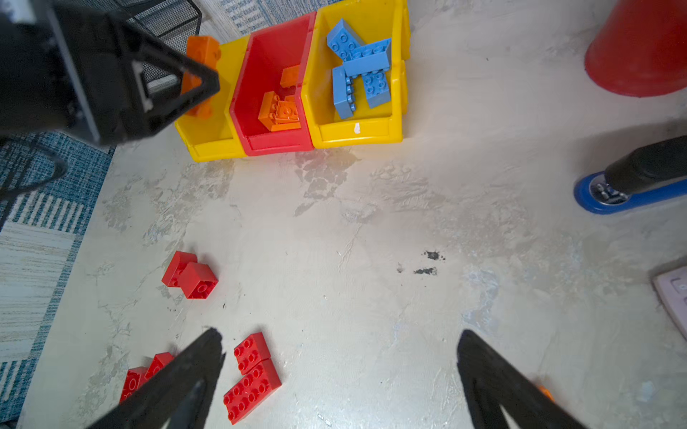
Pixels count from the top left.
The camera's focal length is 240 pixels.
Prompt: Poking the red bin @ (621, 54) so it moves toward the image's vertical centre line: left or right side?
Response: right

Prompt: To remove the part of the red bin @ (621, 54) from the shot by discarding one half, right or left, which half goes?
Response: right

